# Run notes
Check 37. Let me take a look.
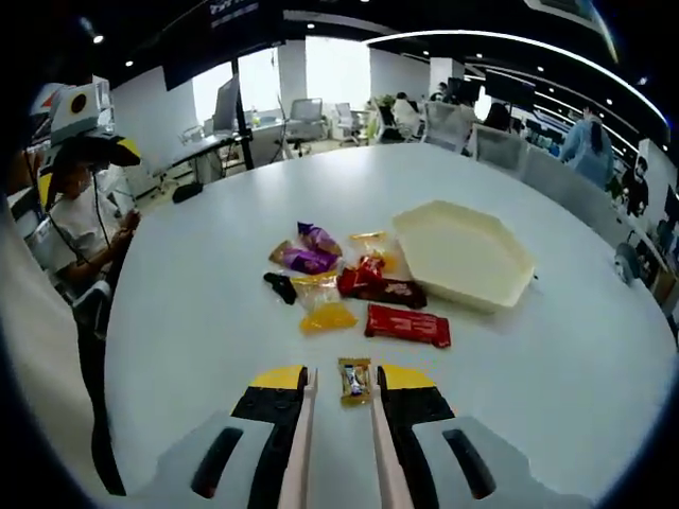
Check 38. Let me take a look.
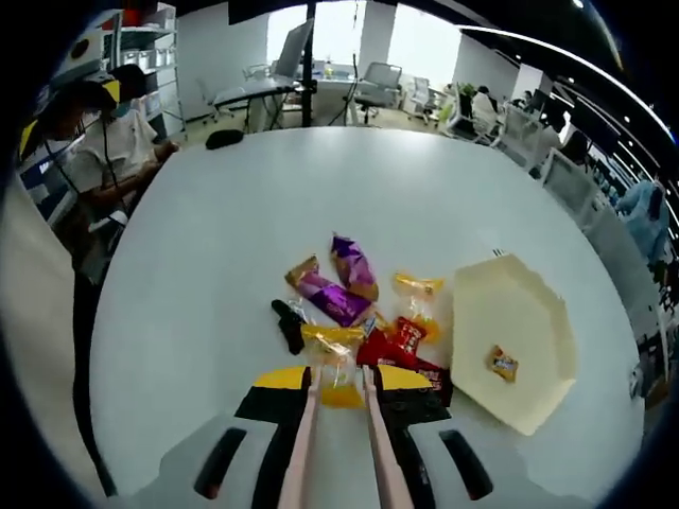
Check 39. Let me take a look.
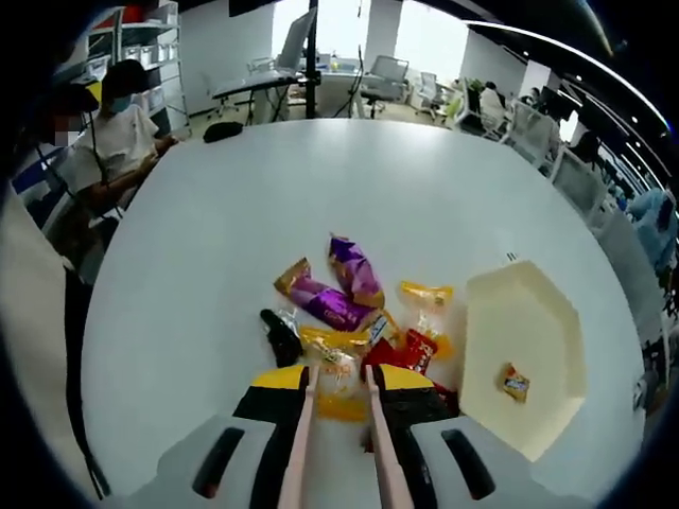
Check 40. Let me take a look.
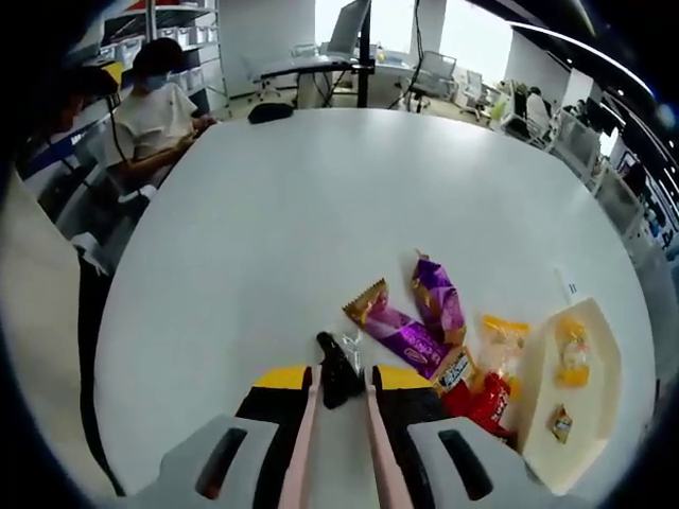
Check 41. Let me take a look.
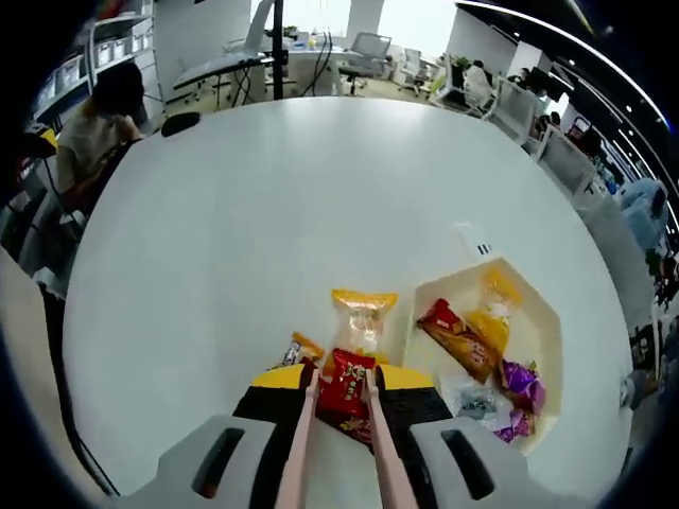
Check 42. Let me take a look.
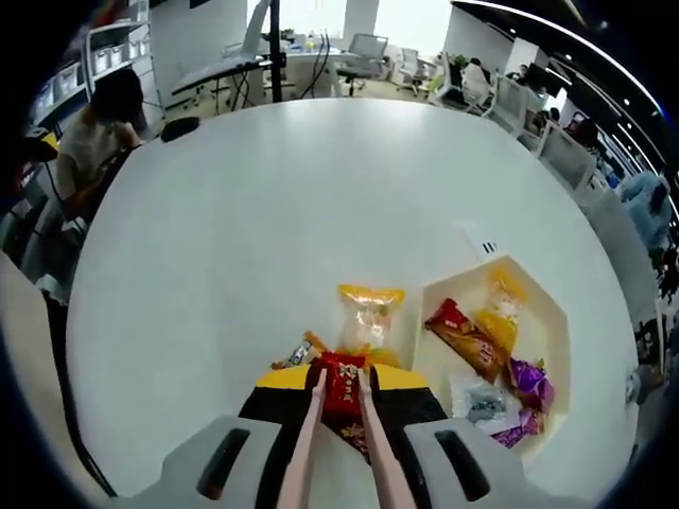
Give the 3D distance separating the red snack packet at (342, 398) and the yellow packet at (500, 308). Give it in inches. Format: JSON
{"result_in": 6.1}
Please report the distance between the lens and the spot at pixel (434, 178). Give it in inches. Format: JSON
{"result_in": 11.6}
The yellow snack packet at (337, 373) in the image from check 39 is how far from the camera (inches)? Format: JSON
{"result_in": 5.8}
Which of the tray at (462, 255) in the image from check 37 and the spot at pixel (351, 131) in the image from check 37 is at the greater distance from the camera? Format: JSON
{"result": "spot at pixel (351, 131) in the image from check 37"}
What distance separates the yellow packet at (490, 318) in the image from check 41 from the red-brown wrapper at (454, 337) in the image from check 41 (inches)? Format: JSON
{"result_in": 1.6}
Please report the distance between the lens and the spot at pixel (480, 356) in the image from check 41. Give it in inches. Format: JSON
{"result_in": 5.9}
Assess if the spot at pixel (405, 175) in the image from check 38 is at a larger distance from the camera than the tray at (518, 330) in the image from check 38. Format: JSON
{"result": true}
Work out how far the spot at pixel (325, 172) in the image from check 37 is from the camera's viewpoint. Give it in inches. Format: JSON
{"result_in": 21.5}
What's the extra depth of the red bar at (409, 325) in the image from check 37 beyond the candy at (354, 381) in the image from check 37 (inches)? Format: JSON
{"result_in": 1.3}
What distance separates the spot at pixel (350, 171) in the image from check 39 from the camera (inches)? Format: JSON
{"result_in": 12.9}
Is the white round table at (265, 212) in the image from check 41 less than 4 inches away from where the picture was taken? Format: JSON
{"result": false}
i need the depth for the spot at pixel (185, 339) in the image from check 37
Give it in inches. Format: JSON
{"result_in": 7.5}
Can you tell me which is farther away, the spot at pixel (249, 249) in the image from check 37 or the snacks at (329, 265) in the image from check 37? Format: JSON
{"result": "spot at pixel (249, 249) in the image from check 37"}
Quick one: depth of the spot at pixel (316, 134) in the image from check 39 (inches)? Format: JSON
{"result_in": 16.4}
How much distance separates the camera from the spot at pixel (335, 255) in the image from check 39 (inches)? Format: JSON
{"result_in": 8.0}
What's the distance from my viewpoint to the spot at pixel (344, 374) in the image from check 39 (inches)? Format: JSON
{"result_in": 5.8}
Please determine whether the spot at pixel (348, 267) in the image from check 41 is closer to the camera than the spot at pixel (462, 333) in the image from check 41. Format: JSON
{"result": false}
